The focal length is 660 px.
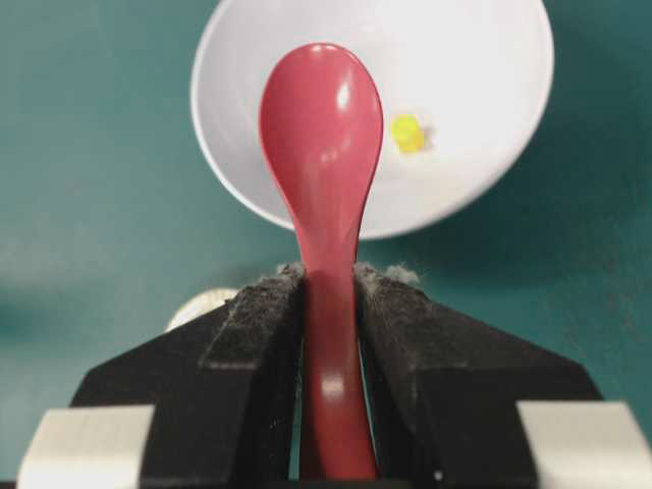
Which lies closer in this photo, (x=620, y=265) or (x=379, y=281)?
(x=379, y=281)

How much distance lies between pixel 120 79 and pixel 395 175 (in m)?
0.17

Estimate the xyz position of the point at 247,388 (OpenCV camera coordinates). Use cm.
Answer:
(-0.9, 1.6, 8.0)

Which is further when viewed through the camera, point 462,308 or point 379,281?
point 462,308

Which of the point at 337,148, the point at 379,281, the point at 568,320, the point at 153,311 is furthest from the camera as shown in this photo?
the point at 153,311

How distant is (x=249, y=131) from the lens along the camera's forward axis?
0.31 m

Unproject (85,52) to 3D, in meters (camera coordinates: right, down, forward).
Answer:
(-0.139, -0.118, 0.387)

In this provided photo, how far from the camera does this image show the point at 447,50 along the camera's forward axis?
0.32m

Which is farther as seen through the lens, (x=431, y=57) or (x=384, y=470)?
(x=431, y=57)

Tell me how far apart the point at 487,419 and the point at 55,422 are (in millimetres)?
49

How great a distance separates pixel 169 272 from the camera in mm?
336

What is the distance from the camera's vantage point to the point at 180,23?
378 millimetres

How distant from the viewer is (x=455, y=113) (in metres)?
0.31

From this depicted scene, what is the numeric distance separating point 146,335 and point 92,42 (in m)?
0.18

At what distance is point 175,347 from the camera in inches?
3.64

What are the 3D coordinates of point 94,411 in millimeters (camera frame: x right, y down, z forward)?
(-26, 18, 76)

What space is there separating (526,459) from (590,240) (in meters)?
0.24

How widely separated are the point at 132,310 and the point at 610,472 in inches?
11.64

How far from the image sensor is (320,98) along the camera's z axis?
0.558 ft

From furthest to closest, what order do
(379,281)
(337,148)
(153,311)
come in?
(153,311), (337,148), (379,281)

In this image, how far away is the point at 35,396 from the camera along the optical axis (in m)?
0.33

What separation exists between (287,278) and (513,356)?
62mm

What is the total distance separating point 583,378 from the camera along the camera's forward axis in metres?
0.08
